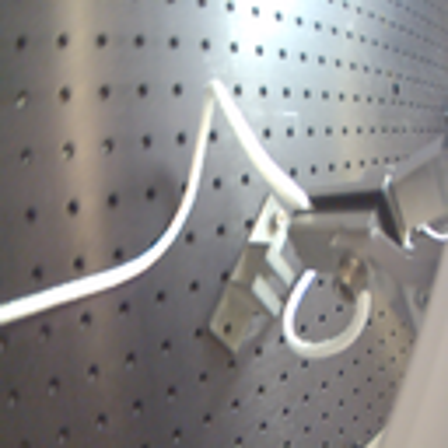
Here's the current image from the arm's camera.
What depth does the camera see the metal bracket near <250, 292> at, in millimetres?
I'd estimate 236 millimeters.

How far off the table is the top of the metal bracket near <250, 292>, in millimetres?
Its top is 28 millimeters up.

